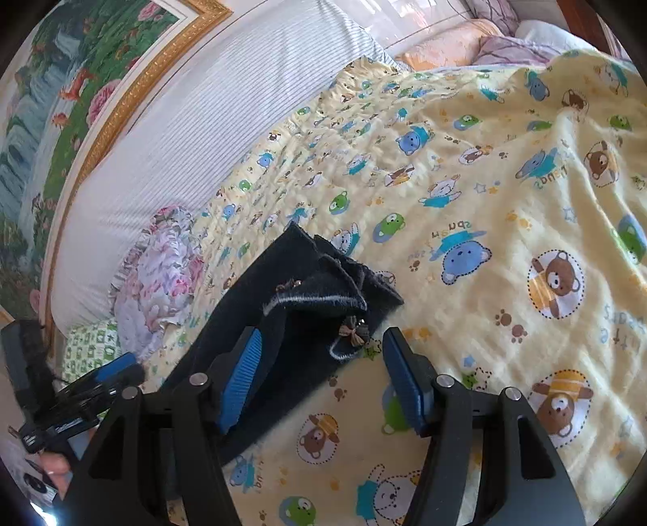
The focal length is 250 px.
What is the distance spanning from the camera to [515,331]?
0.078 metres

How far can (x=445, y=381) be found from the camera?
0.234ft

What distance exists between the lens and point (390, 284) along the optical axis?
146mm

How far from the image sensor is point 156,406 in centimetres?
5.9

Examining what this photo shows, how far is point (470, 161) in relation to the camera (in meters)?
0.150

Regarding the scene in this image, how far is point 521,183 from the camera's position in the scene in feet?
0.345

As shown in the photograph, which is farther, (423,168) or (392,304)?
(423,168)

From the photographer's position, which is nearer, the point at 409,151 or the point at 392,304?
the point at 392,304

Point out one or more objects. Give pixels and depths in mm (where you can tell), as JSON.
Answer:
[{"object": "green checked pillow", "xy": [89, 352]}, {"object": "yellow cover", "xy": [526, 243], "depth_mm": 90}, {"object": "striped headboard cushion", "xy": [194, 134], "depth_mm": 473}, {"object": "framed painting", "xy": [81, 81]}]

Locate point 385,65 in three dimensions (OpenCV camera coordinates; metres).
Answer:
(0.132, -0.418, 0.378)

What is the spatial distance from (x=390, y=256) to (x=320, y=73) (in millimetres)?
543

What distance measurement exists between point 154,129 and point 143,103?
0.219 m

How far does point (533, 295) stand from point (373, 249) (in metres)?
0.114

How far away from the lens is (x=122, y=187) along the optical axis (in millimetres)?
460

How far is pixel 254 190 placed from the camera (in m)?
0.451

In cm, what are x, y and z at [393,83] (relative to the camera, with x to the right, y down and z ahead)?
(12.8, -32.5, 34.1)

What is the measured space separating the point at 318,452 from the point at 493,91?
31.8 centimetres

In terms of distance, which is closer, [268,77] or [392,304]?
[392,304]
